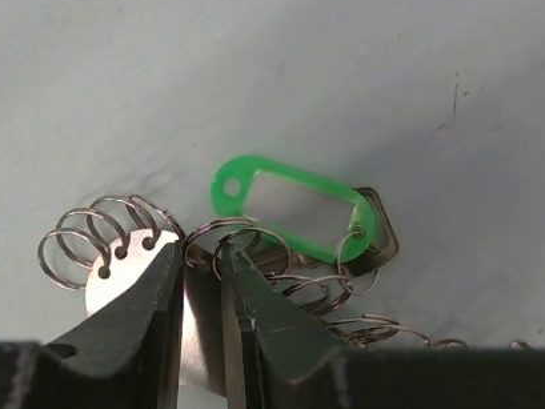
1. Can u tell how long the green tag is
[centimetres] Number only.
5.0
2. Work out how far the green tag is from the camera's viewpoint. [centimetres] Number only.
15.5
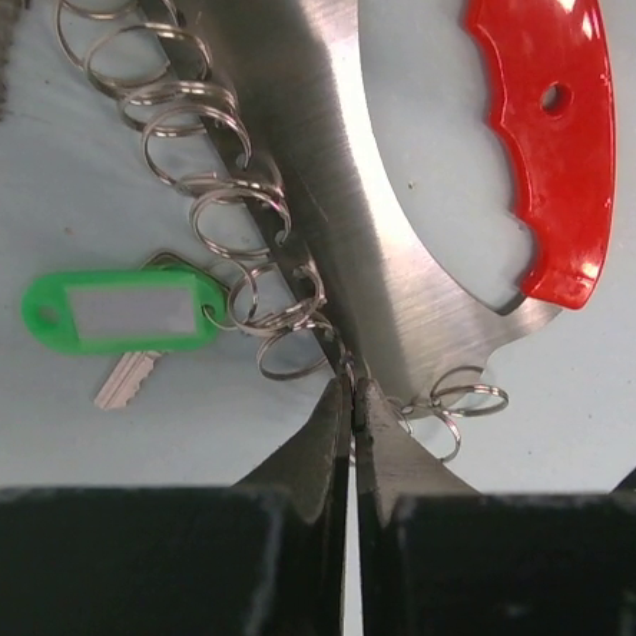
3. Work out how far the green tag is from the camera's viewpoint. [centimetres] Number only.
14.1
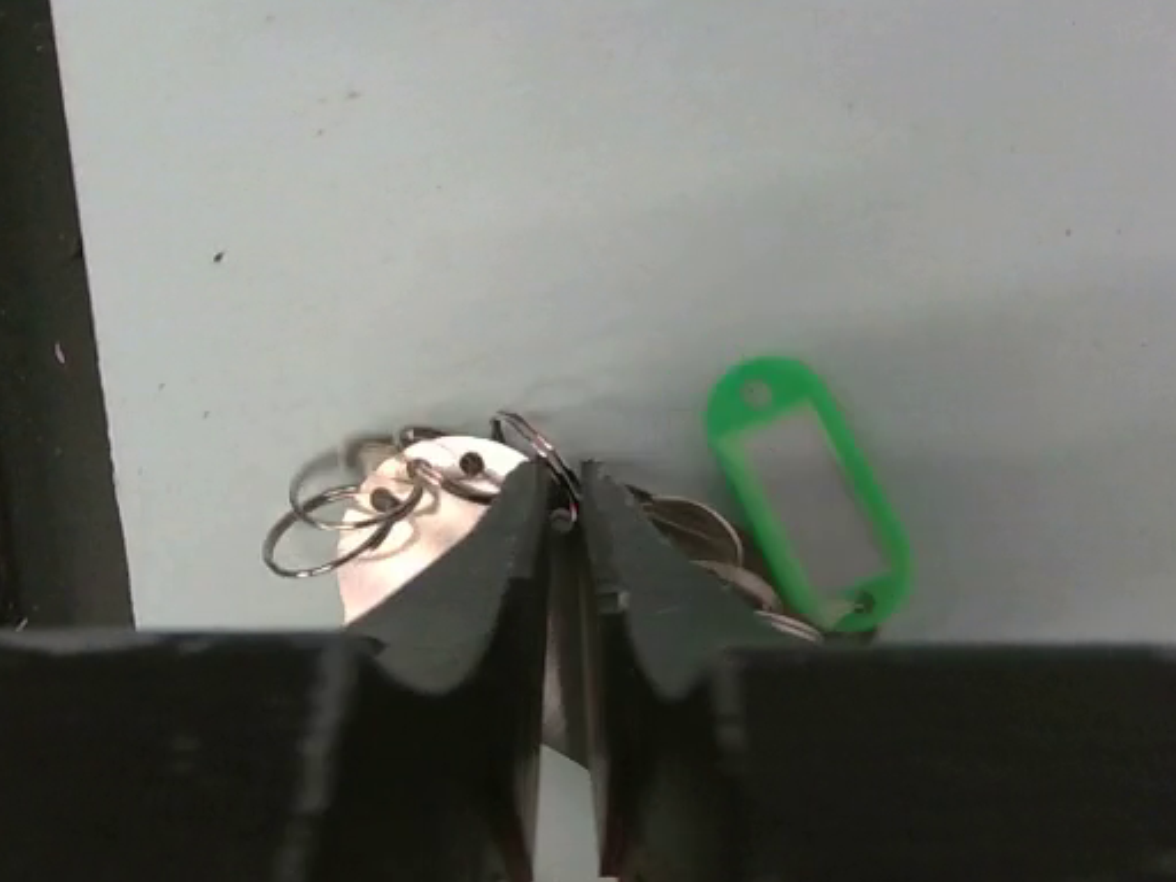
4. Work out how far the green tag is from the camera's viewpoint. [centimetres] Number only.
15.6
